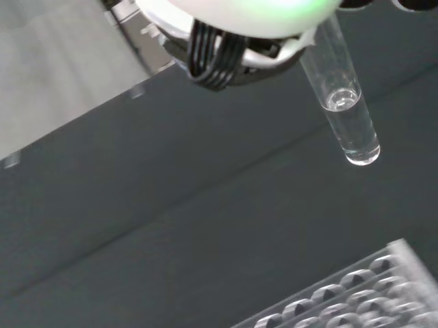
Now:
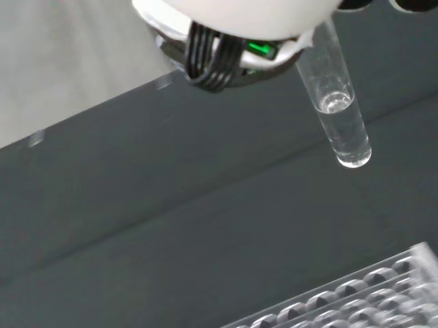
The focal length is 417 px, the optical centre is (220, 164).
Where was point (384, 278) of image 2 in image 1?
[363, 279]
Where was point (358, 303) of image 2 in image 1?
[339, 308]
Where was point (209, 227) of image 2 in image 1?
[188, 237]
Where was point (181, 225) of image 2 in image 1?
[160, 237]
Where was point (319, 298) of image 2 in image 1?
[298, 305]
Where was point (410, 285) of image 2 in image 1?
[392, 283]
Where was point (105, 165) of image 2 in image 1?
[82, 181]
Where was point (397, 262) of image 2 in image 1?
[376, 260]
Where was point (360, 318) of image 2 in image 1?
[340, 323]
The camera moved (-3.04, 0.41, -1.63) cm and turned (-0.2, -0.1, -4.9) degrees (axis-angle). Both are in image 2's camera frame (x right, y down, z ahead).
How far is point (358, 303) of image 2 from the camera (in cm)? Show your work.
In image 1: (339, 308)
Lens distortion: small
Corrected for the turn = (339, 308) rotated by (0.2, 0.1, 4.9) degrees = (327, 316)
Parallax in x = 327 - 358 = -31 px
Pixels from centre = 327 - 220 = 107 px
Depth = (focal length * move right - pixels from centre * move ahead) / parallax = (417 * (-3.04) - 107 * (-1.63)) / (-31) = (-1267.68 - (-174.41)) / (-31) = -1093.27 / (-31) = 35.3 cm
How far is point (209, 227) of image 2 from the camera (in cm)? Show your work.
In image 1: (188, 237)
Lens distortion: small
Corrected for the turn = (188, 237) rotated by (0.2, 0.1, 4.9) degrees = (183, 233)
Parallax in x = 183 - 209 = -26 px
Pixels from centre = 183 - 220 = -37 px
Depth = (focal length * move right - pixels from centre * move ahead) / parallax = (417 * (-3.04) - (-37) * (-1.63)) / (-26) = (-1267.68 - 60.31) / (-26) = -1327.99 / (-26) = 51.1 cm
